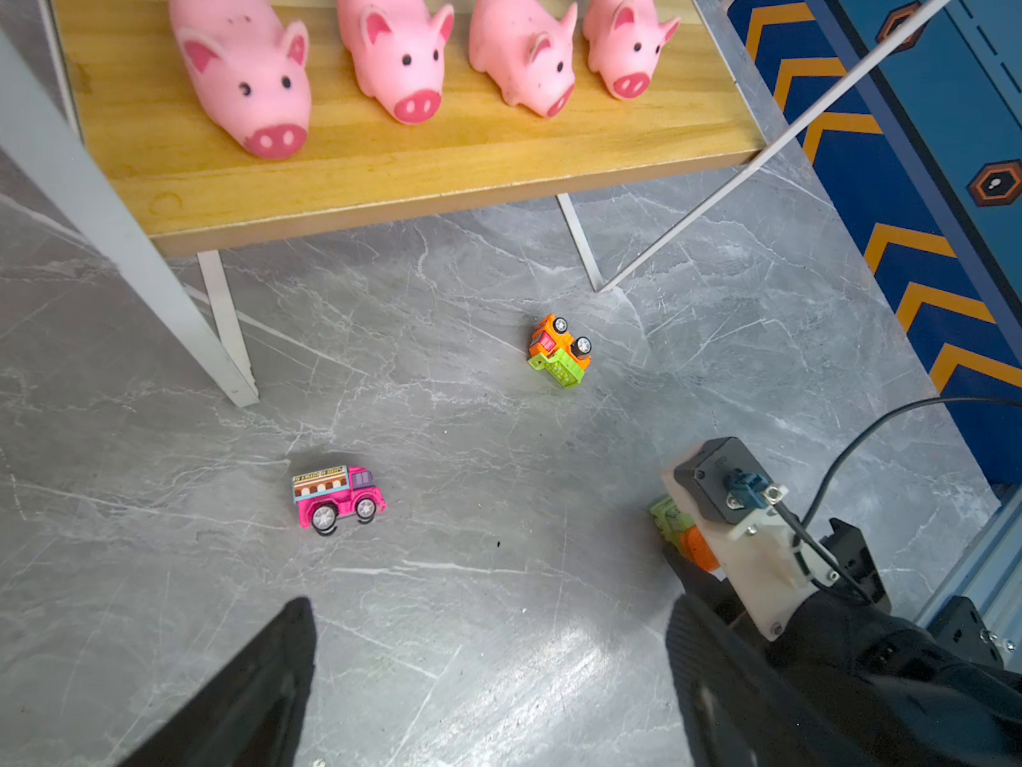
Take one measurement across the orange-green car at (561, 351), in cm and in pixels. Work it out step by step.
Physical size ~ 4.8 cm
Endpoints: (532, 332), (586, 368)
Size in the image = sqrt((586 - 532)**2 + (368 - 332)**2) = 65 px
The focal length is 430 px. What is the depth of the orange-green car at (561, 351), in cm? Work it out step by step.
Depth = focal length * physical size / size in the image = 430 * 4.8 / 65 = 31.8 cm
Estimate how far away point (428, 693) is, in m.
0.255
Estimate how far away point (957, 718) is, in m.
0.134
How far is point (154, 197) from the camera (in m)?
0.123
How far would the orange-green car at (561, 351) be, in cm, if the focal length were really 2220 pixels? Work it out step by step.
Depth = focal length * physical size / size in the image = 2220 * 4.8 / 65 = 163.9 cm
